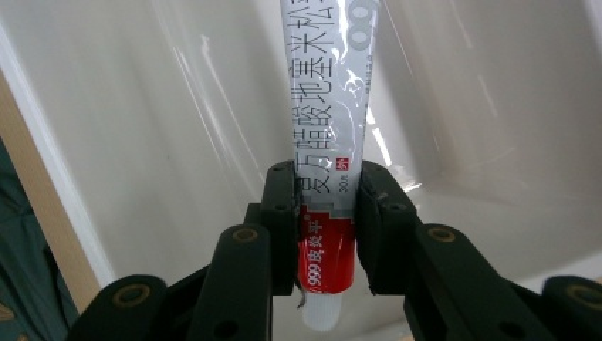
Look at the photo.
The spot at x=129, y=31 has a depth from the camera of 7in.
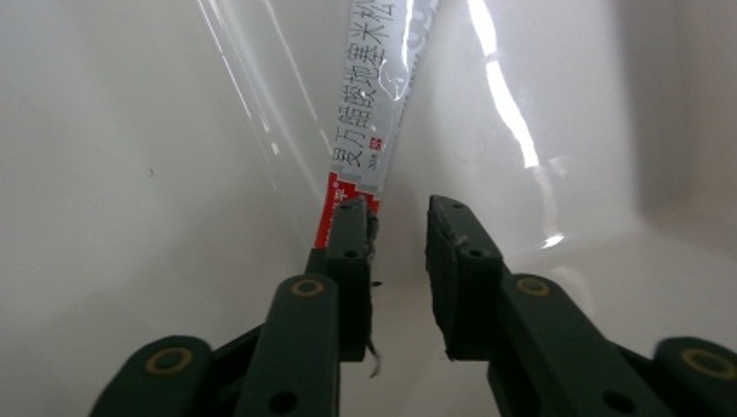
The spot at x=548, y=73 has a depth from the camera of 5in.
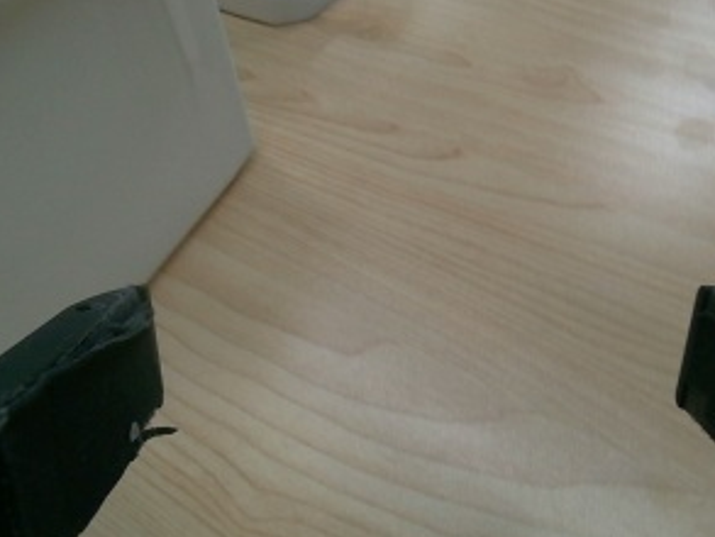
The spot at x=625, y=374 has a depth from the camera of 7in.
